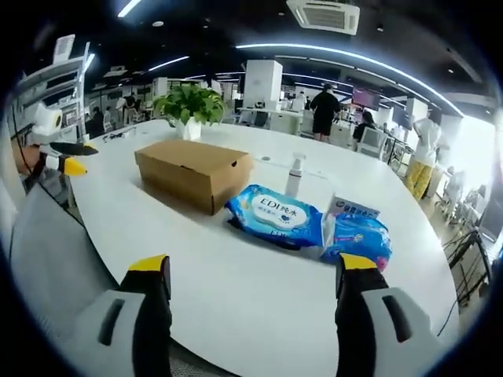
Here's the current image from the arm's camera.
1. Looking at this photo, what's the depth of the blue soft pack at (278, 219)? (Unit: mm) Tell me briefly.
The camera is separated from the blue soft pack at (278, 219) by 285 millimetres.
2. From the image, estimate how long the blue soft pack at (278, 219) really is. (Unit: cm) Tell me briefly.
Tip to tip, the blue soft pack at (278, 219) measures about 17.3 centimetres.
